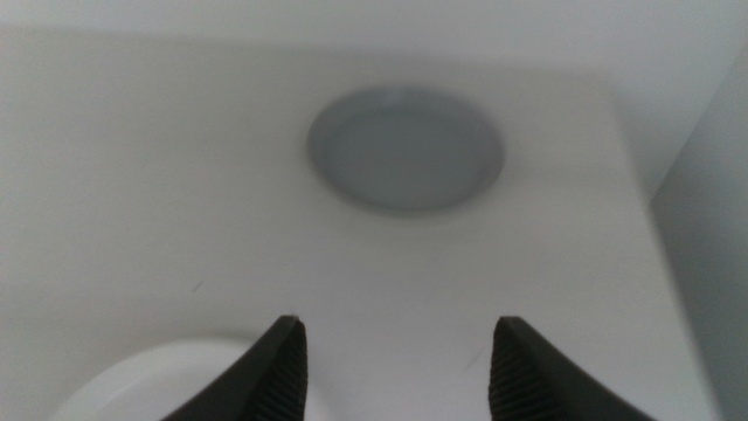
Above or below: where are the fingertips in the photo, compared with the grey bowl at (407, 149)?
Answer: Below
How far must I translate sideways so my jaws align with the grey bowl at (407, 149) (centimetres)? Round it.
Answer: Right 2 centimetres
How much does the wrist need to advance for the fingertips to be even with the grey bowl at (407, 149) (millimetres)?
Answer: 389 millimetres
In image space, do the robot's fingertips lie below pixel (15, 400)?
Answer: No
